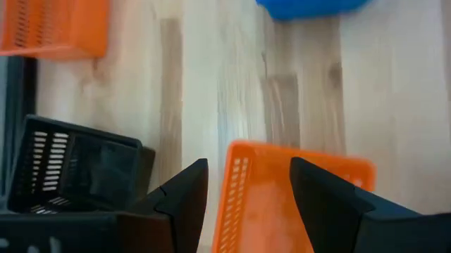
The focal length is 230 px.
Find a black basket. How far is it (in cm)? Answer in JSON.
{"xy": [82, 166], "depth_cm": 29.6}
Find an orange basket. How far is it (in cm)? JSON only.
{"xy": [258, 222], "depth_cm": 24.0}
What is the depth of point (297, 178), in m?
0.097
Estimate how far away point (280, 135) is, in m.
0.241
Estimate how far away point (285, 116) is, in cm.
24.1
